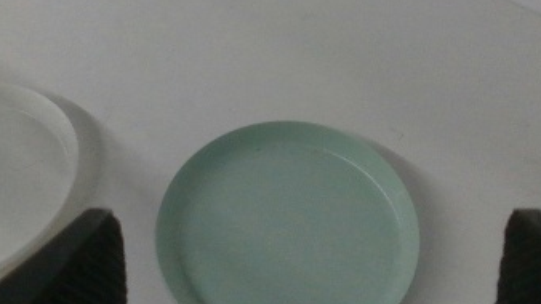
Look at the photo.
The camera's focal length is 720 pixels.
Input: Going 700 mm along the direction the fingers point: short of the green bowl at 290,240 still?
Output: no
